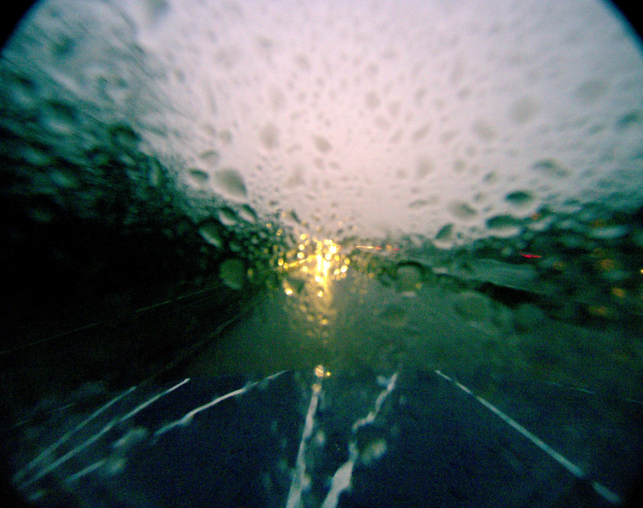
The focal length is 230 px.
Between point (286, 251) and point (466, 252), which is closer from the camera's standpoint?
point (466, 252)

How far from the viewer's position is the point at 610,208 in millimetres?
38201

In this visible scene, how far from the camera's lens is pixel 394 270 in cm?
2070

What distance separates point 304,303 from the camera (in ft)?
25.4

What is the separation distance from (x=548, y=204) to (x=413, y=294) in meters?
65.8

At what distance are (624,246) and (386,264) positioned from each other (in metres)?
30.2

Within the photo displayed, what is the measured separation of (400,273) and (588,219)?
35.9 m

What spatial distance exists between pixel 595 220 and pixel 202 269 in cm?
5029

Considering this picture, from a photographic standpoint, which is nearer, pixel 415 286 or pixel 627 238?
pixel 415 286

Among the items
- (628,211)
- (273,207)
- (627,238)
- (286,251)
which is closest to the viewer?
(627,238)

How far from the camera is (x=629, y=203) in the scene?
36.0m

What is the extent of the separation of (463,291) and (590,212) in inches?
1978

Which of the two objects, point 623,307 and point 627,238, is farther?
point 627,238

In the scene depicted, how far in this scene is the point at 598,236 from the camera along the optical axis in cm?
3101

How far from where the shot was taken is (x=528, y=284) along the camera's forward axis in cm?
1157

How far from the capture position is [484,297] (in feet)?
27.7

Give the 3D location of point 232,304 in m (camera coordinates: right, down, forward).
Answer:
(-2.97, 1.57, 7.42)

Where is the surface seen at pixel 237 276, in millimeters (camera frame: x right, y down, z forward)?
(-6802, 1611, 17990)

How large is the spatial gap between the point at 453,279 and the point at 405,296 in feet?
17.5

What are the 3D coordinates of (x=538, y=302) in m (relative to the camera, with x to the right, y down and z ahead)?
(7.01, 1.48, 7.34)

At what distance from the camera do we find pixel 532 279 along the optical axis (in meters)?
13.8

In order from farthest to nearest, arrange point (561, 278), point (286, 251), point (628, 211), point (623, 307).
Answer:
point (286, 251) → point (628, 211) → point (561, 278) → point (623, 307)

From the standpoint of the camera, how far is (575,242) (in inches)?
1293
